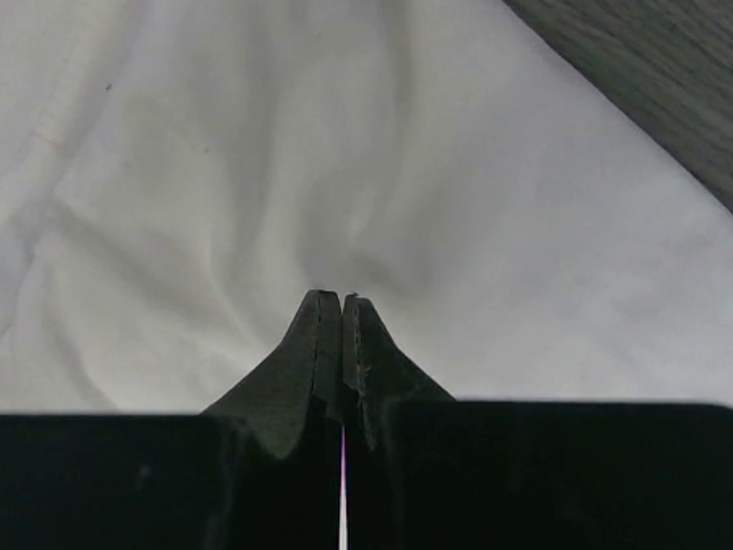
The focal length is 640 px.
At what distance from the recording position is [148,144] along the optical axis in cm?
15.7

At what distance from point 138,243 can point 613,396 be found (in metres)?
0.14

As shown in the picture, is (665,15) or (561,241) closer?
(665,15)

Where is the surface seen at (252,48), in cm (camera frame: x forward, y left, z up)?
(14.6, 2.7, 5.3)

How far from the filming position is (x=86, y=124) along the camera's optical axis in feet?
0.53

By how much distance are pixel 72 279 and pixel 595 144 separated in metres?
0.14

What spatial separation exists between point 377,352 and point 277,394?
0.075 ft

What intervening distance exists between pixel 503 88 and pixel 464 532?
13.7cm

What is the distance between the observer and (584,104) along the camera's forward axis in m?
0.15

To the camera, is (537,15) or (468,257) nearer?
(537,15)

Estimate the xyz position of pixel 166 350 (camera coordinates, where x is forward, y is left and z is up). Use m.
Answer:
(0.180, 0.056, -0.021)

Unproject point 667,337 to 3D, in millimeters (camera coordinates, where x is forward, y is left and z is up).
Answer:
(175, -82, -17)

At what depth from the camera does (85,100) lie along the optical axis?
16.1cm

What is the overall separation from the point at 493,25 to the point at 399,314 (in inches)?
3.05

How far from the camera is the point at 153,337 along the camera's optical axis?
0.18m

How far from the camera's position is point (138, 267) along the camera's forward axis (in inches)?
6.70

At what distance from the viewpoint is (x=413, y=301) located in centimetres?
17.3

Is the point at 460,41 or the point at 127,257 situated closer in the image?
the point at 460,41

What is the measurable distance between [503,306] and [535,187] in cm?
3.3

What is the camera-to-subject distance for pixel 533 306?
0.17 metres

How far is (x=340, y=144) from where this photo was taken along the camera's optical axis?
156 mm
